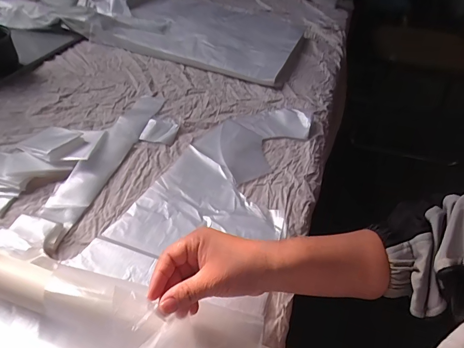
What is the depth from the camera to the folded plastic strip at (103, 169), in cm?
52.1
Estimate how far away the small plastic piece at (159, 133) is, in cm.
57.9
